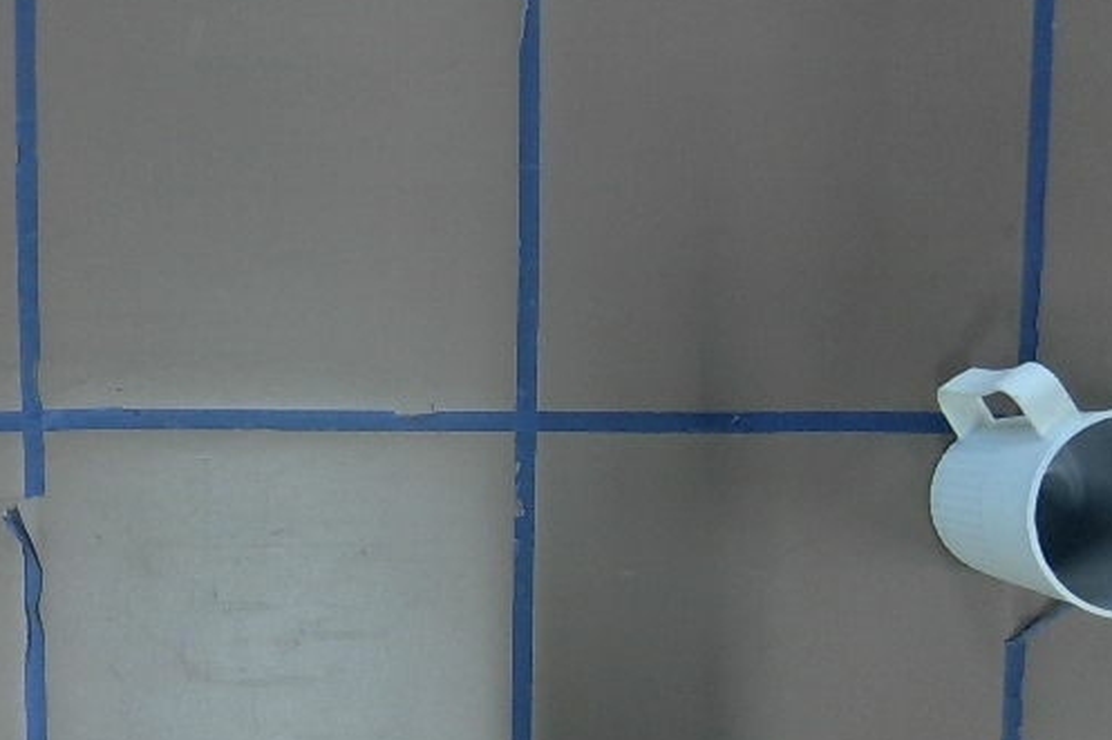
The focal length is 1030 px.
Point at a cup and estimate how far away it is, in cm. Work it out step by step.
Location: (1019, 472)
Opposite edges: (1045, 370), (1045, 593)
Size in the image = 593 - 370 = 223 px
Actual size ≈ 9.1 cm
Depth = focal length * actual size / size in the image = 1030 * 9.1 / 223 = 42.0 cm
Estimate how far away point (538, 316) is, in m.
0.498
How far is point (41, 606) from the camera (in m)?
0.511
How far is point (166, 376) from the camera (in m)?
0.503
